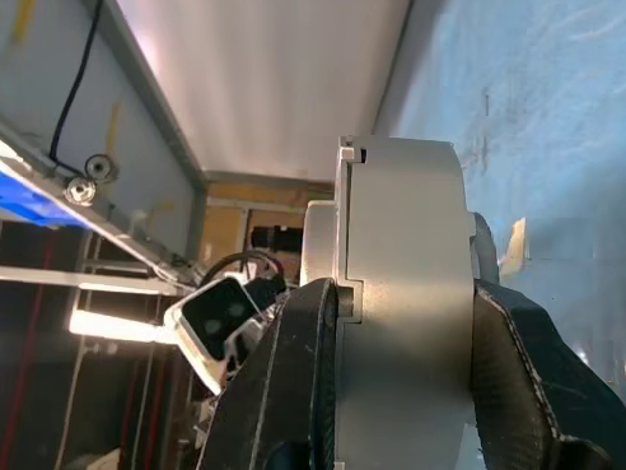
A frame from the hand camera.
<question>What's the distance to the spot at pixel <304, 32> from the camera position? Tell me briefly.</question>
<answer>It's about 840 millimeters away.</answer>
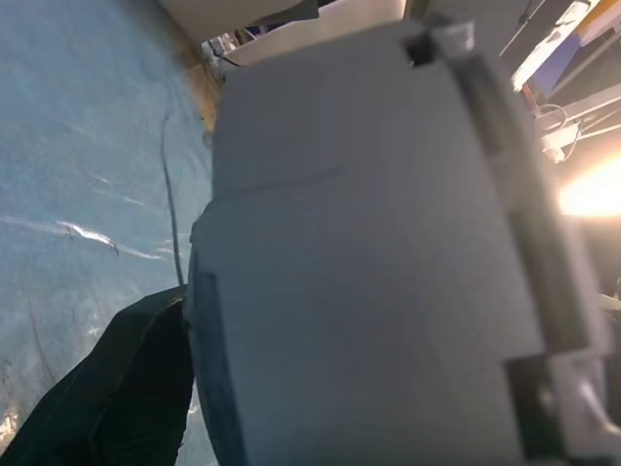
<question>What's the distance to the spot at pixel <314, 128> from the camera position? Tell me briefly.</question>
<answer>It's about 64 millimeters away.</answer>
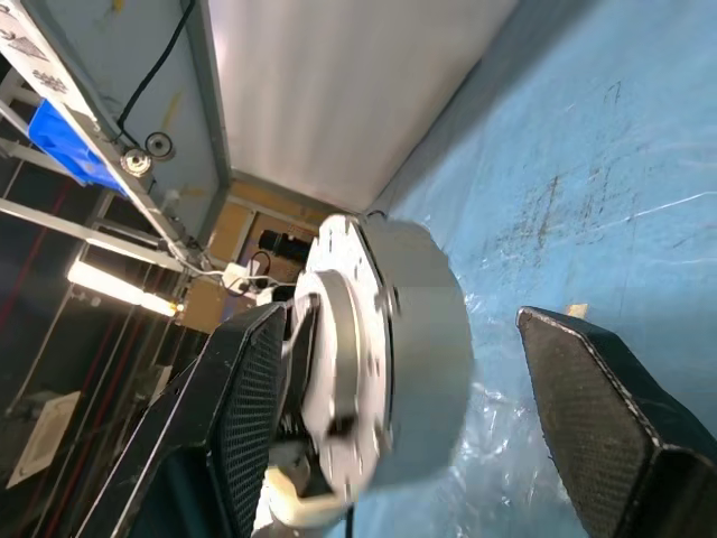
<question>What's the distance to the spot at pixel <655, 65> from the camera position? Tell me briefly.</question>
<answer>It's about 248 millimeters away.</answer>
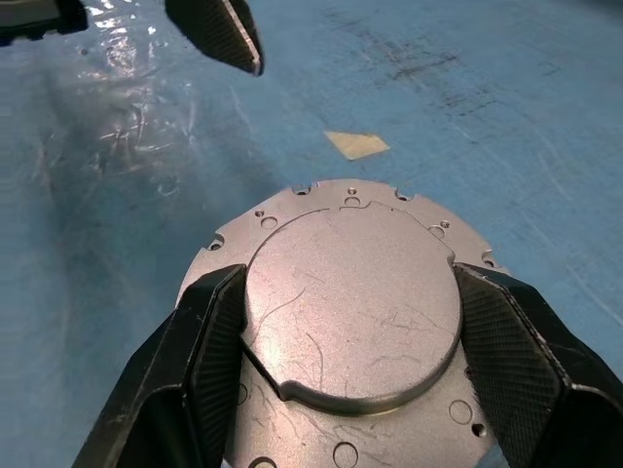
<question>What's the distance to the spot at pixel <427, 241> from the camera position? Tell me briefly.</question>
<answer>It's about 105 millimeters away.</answer>
